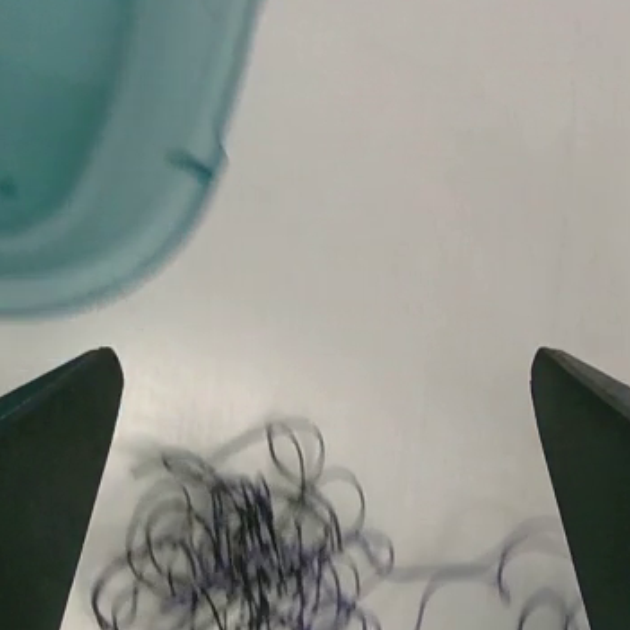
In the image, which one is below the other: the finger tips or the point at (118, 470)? The point at (118, 470)
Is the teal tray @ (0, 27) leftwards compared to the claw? Yes
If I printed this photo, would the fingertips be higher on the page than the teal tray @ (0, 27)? No
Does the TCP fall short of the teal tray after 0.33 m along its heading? No
